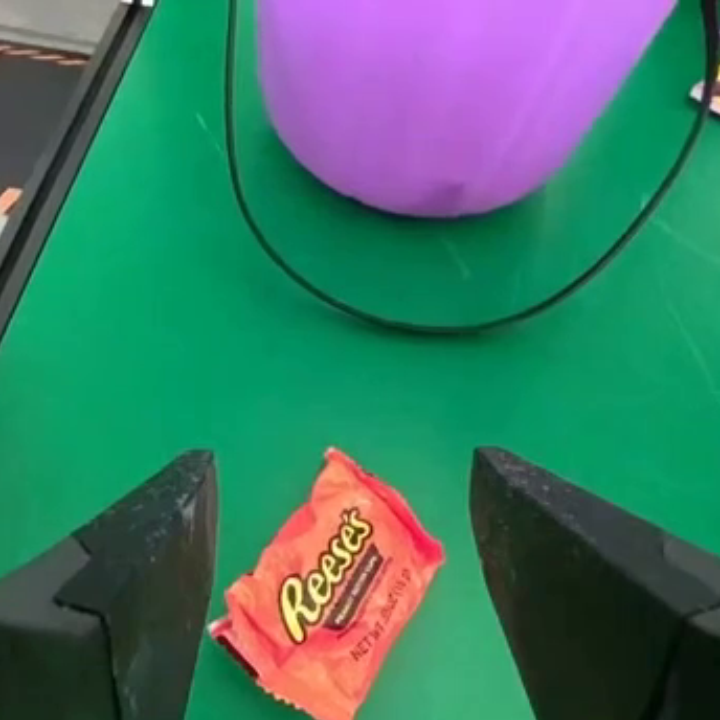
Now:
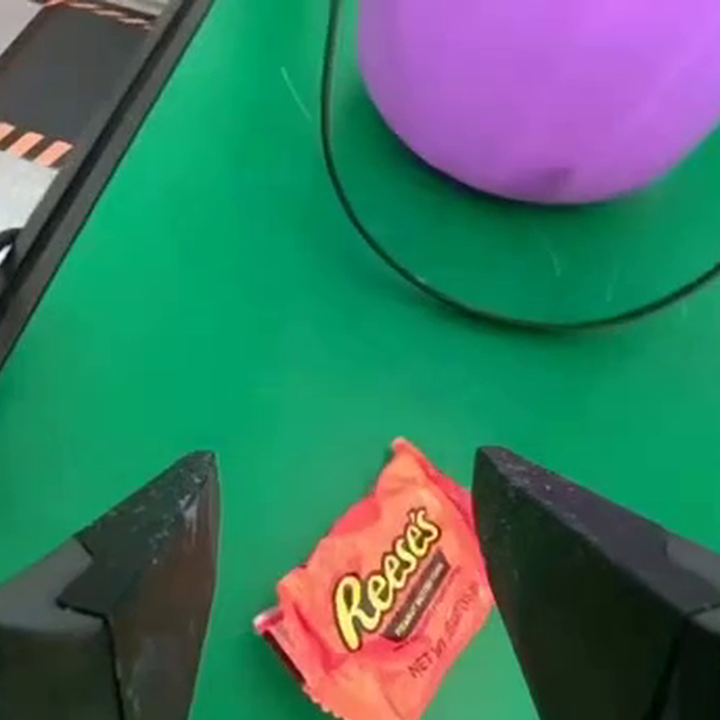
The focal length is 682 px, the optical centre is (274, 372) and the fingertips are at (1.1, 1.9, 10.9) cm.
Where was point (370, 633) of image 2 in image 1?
[312, 625]
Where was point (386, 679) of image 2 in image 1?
[331, 665]
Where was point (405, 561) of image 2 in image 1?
[340, 558]
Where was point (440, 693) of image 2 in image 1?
[382, 672]
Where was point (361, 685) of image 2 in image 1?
[309, 673]
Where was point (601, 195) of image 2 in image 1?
[496, 204]
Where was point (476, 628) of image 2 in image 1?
[410, 612]
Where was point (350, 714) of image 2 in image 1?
[300, 699]
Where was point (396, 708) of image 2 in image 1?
[343, 689]
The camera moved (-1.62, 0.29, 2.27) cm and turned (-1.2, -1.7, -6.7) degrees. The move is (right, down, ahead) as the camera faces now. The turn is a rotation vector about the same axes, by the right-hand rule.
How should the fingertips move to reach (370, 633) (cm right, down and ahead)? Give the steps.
Match in image 1: (312, 625)
Lens distortion: small
With the camera's turn undone = (312, 625) rotated by (1.2, 1.7, 6.7) degrees = (303, 613)
Disparity in x = 303 - 370 = -67 px
Pixels from centre = 303 - 274 = 29 px
Depth = (focal length × move right - pixels from centre × move ahead) / disparity = (682 × (-1.62) - 29 × 2.27) / (-67) = (-1104.84 - 65.83) / (-67) = -1170.67 / (-67) = 17.5 cm
Right of the camera = (x - centre x) × depth / focal length = (370 - 274) × 17.5 / 682 = 2.5 cm
Down from the camera = (y - centre y) × depth / focal length = (633 - 372) × 17.5 / 682 = 6.7 cm
From the fingertips = (right, down, depth) - fingertips = (2.5, 6.7, 17.5) - (1.1, 1.9, 10.9) = (1.4, 4.8, 6.6) cm
Is that point where the fingertips would close? no
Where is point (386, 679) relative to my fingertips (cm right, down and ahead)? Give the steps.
Match in image 1: (331, 665)
Lens distortion: small
With the camera's turn undone = (331, 665) rotated by (1.2, 1.7, 6.7) degrees = (317, 655)
Disparity in x = 317 - 386 = -69 px
Pixels from centre = 317 - 274 = 43 px
Depth = (focal length × move right - pixels from centre × move ahead) / disparity = (682 × (-1.62) - 43 × 2.27) / (-69) = (-1104.84 - 97.61) / (-69) = -1202.45 / (-69) = 17.4 cm
Right of the camera = (x - centre x) × depth / focal length = (386 - 274) × 17.4 / 682 = 2.9 cm
Down from the camera = (y - centre y) × depth / focal length = (679 - 372) × 17.4 / 682 = 7.8 cm
From the fingertips = (right, down, depth) - fingertips = (2.9, 7.8, 17.4) - (1.1, 1.9, 10.9) = (1.8, 5.9, 6.5) cm
Is that point where the fingertips would close? no
